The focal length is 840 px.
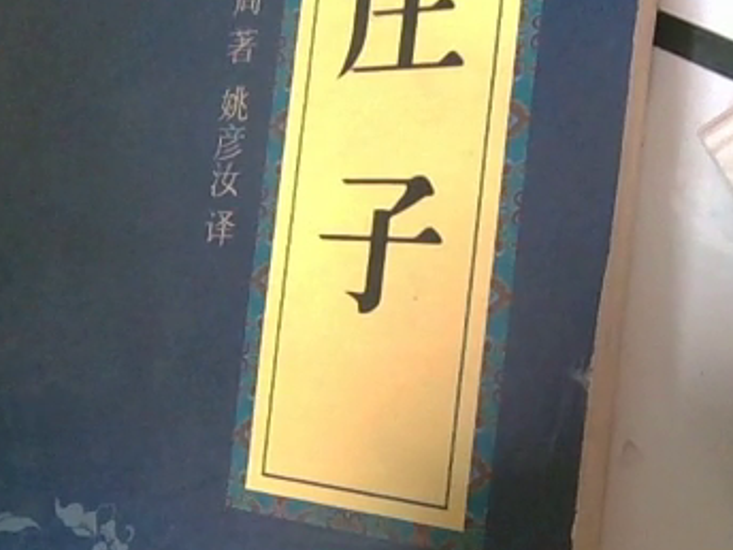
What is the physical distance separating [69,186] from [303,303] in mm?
46

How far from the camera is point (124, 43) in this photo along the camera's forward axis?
127 millimetres

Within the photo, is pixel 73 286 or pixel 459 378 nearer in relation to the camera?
pixel 459 378

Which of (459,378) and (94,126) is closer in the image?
(459,378)

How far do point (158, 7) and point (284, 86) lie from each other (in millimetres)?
26

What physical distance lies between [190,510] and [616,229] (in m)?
0.063

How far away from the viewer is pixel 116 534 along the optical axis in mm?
113

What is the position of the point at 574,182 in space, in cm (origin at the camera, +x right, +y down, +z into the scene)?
(2.2, -1.0, 8.8)

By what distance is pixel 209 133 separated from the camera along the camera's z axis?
11.5cm

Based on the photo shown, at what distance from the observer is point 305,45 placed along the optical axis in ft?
0.357

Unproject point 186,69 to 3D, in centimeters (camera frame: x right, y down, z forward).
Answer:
(-2.4, -2.7, 11.9)

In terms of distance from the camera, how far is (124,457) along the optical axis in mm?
115

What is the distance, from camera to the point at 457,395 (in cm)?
9.1

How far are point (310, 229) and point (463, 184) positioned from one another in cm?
2.0

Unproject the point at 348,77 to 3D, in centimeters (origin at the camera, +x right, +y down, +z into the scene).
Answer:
(-0.2, -2.3, 10.5)

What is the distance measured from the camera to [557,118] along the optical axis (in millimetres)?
90

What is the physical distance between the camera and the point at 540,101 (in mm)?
92

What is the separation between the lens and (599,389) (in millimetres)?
87

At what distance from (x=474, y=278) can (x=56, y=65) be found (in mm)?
78

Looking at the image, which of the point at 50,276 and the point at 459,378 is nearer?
the point at 459,378

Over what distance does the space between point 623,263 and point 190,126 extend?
0.060 m
